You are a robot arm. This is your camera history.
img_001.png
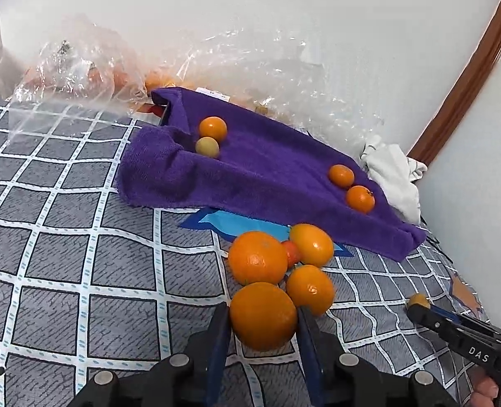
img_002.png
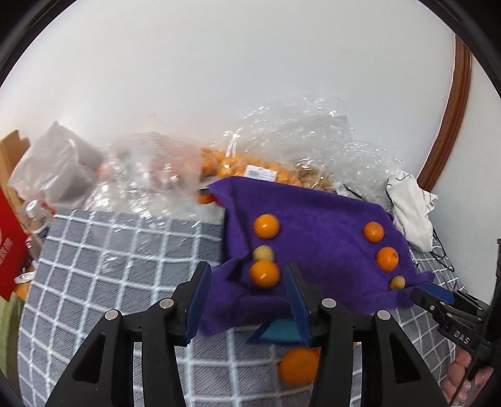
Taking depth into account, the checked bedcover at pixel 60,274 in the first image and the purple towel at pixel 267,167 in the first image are 25.2 centimeters apart.
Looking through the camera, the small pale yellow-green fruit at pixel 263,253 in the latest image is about 22.5 centimeters away.
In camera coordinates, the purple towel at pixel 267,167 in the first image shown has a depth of 31.1 centimeters.
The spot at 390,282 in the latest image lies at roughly 23.8 centimeters from the camera.
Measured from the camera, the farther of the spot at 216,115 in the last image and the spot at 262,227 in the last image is the spot at 216,115 in the last image.
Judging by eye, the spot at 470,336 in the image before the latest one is 12.4 centimeters from the camera.
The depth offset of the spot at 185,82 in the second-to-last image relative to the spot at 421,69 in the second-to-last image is -13.7 centimeters.
